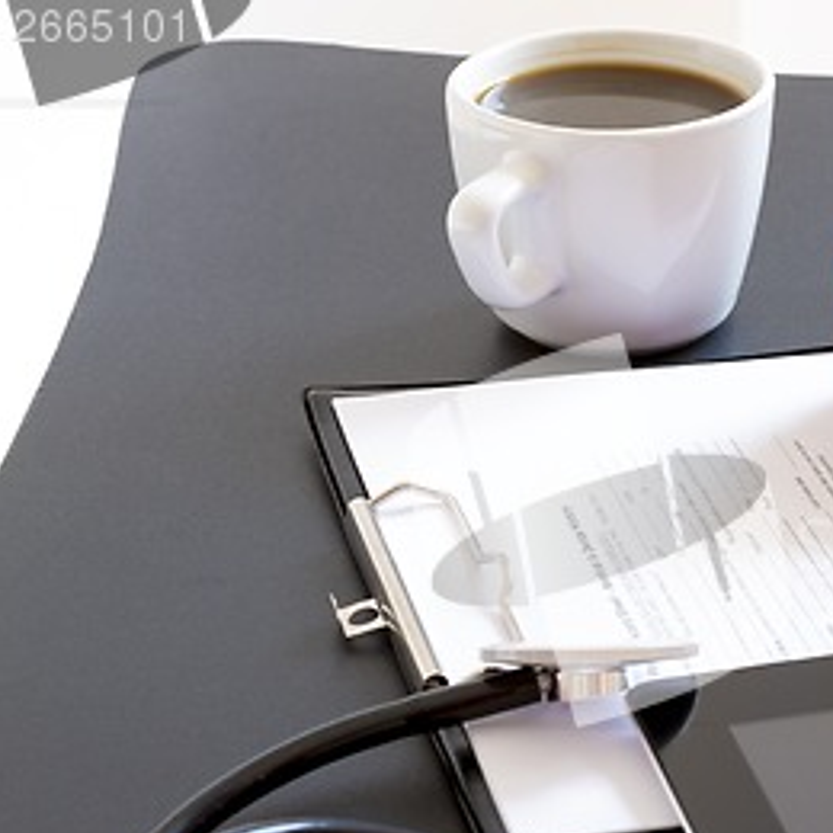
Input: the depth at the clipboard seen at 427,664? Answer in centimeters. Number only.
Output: 78.5
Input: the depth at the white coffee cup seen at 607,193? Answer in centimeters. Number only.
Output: 88.9
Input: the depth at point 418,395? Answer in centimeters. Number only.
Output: 88.8
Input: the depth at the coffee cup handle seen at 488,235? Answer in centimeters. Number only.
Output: 88.1
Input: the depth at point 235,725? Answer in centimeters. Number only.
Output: 77.7
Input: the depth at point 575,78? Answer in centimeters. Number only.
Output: 93.6
